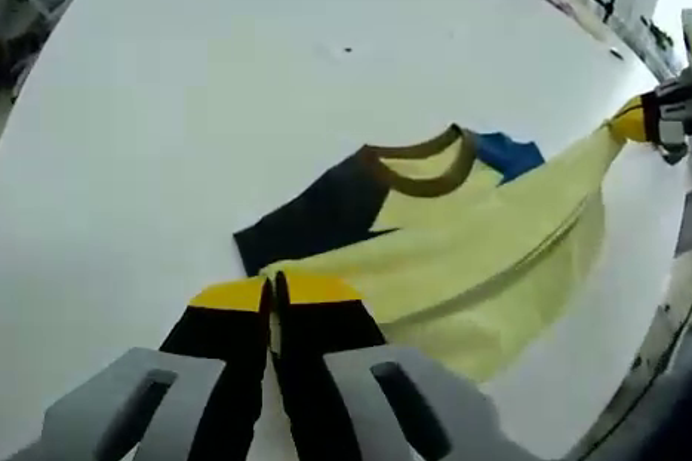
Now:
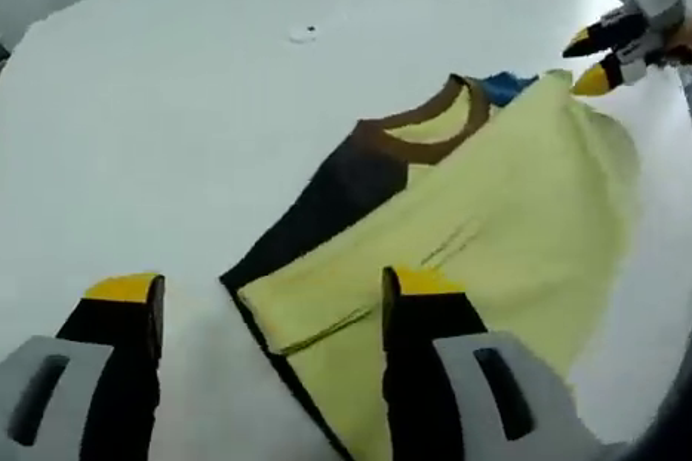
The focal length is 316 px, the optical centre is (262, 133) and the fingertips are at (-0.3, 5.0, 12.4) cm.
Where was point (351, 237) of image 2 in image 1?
[335, 259]
